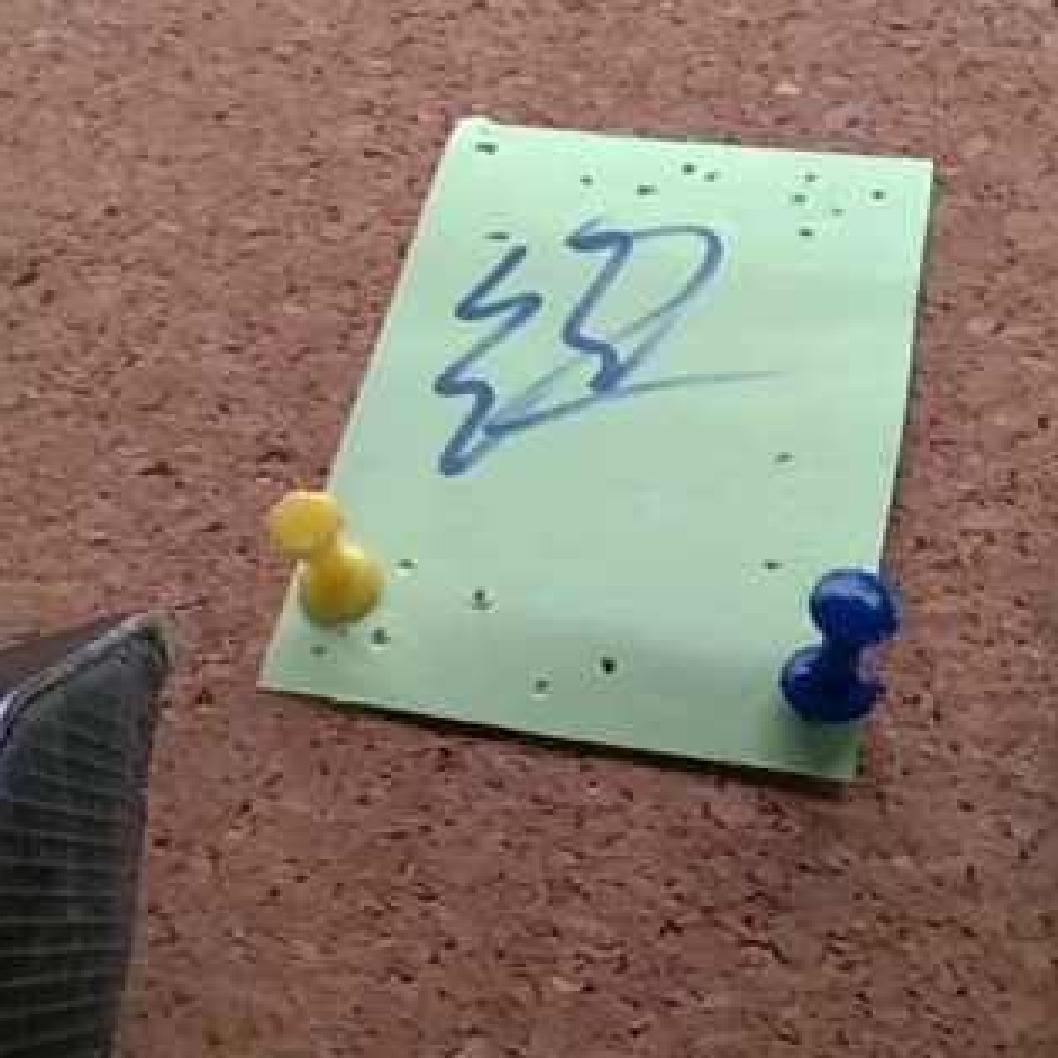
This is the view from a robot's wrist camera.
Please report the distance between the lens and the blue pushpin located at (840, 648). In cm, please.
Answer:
Maybe 9.8 centimetres.
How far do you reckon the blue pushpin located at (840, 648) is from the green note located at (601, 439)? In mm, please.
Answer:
Just about 37 millimetres.
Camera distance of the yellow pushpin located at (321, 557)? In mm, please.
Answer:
Depth: 116 millimetres.
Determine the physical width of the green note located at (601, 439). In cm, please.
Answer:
Roughly 5.2 centimetres.
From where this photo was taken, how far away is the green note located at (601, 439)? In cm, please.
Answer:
It's about 12.6 centimetres away.
